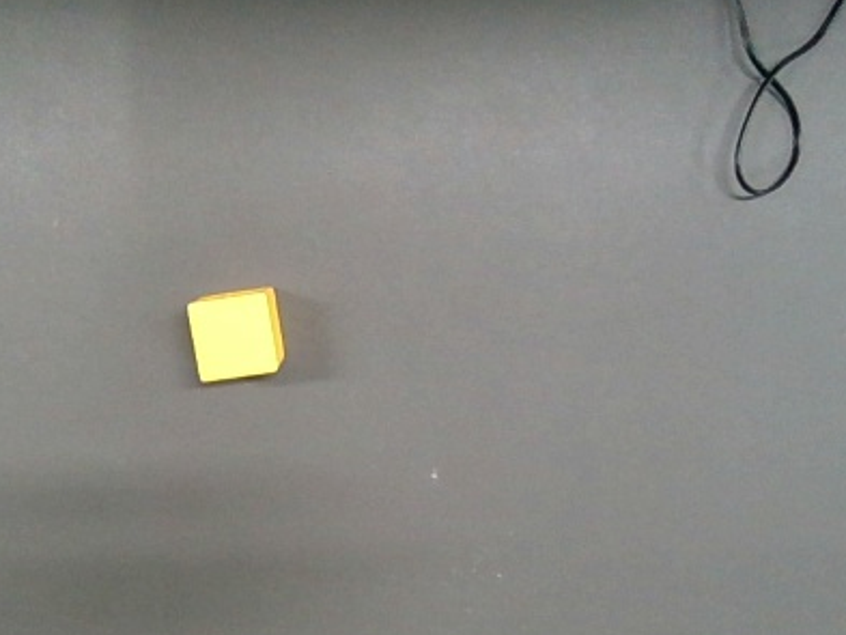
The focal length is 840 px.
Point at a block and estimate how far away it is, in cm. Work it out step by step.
Position in the image: (235, 328)
Opposite edges: (194, 342), (281, 328)
Span in the image = sqrt((281 - 194)^2 + (342 - 328)^2) = 88 px
True span ≈ 5.5 cm
Distance from the camera = focal length * true span / span in the image = 840 * 5.5 / 88 = 52.5 cm
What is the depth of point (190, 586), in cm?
60.3
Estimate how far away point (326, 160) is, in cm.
54.3
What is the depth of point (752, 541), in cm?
57.6
